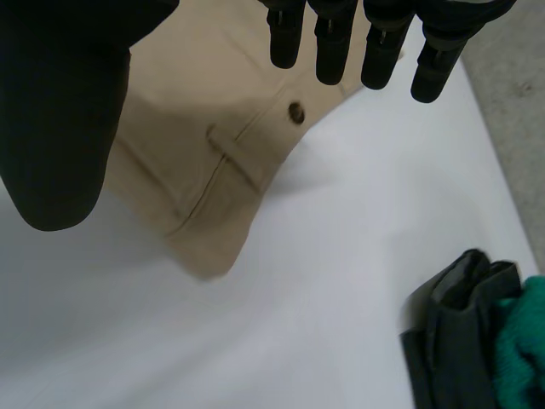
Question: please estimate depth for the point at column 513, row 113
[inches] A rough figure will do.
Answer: The camera is separated from the point at column 513, row 113 by 23 in.

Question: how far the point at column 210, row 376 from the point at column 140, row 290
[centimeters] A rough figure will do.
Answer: The distance separating the point at column 210, row 376 and the point at column 140, row 290 is roughly 7 cm.

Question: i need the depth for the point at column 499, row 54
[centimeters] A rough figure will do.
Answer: The point at column 499, row 54 has a depth from the camera of 59 cm.

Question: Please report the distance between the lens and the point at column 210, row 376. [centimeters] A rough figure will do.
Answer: From the lens, the point at column 210, row 376 is about 20 cm away.

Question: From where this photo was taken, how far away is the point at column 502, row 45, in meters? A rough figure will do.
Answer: The point at column 502, row 45 has a depth from the camera of 0.58 m.

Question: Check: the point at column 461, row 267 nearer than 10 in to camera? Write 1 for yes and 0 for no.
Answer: 0

